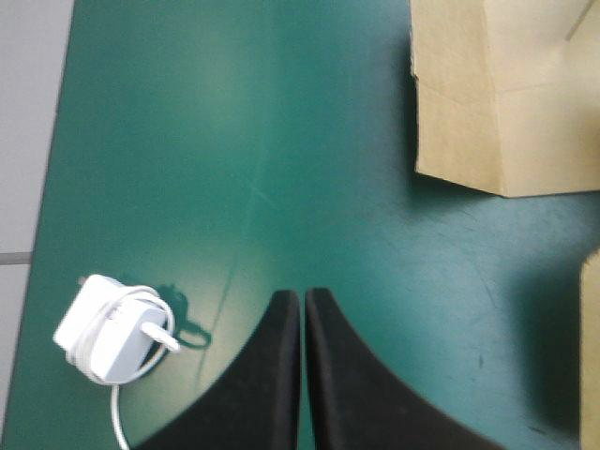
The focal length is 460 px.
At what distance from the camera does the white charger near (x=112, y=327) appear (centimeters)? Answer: It's about 32.3 centimeters away.
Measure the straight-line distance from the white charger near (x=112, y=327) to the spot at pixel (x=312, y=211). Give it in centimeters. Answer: They're about 16.5 centimeters apart.
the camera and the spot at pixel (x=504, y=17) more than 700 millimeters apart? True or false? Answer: False
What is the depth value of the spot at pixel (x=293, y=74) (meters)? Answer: Estimated at 0.392 meters.
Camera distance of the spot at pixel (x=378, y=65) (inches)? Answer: Approximately 14.8 inches.
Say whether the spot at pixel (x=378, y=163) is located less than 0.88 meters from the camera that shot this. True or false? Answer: True
